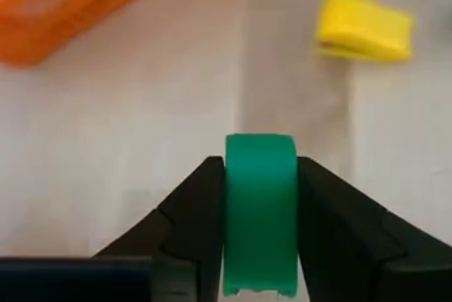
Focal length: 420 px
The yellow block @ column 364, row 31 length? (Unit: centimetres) 3.7
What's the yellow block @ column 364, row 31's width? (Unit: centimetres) 2.4
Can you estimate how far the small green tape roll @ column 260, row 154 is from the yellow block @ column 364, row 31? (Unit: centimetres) 9.2
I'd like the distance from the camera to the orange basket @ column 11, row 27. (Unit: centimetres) 17.3
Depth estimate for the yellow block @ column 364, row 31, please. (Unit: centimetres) 16.3
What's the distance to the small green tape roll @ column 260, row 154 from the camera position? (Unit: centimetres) 9.6
